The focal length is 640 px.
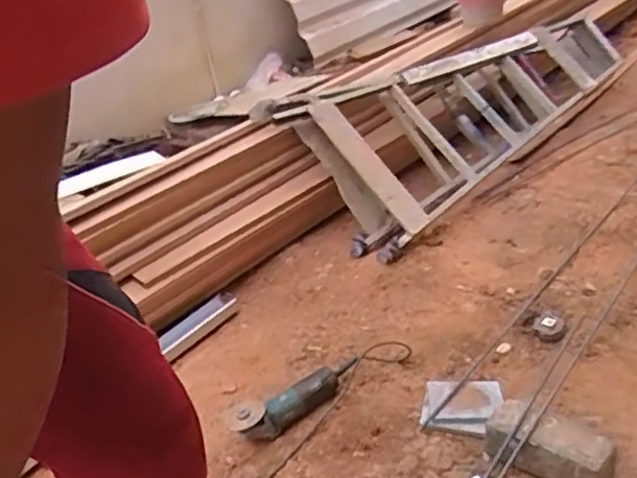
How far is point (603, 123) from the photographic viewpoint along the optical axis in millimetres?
2598

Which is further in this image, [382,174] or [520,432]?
[382,174]

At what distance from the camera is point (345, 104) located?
7.336 ft

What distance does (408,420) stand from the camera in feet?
4.275

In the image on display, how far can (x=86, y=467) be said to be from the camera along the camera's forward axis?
755mm

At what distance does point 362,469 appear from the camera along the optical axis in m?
1.214

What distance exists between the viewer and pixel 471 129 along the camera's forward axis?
241.5cm

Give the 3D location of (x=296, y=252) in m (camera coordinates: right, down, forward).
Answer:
(-0.070, 0.041, 1.989)

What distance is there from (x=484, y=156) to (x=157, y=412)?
6.400 ft

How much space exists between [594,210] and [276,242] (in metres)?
0.995

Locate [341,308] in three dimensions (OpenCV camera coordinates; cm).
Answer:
(6.3, 18.5, 170.5)

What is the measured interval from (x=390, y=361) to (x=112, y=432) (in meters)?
0.819

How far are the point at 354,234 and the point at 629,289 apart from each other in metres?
0.802

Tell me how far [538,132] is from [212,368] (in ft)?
5.390

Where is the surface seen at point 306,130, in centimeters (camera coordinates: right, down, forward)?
(-3.8, -33.8, 200.2)

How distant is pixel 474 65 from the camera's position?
238.4cm

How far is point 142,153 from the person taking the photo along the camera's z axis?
8.321ft

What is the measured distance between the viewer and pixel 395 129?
88.55 inches

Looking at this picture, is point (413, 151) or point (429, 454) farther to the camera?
point (413, 151)

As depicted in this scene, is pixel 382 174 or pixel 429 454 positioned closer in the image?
pixel 429 454

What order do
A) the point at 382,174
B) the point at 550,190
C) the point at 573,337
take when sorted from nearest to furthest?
the point at 573,337 < the point at 382,174 < the point at 550,190

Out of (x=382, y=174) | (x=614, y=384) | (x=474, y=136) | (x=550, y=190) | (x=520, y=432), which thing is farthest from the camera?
(x=474, y=136)

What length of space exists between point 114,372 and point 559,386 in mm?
976
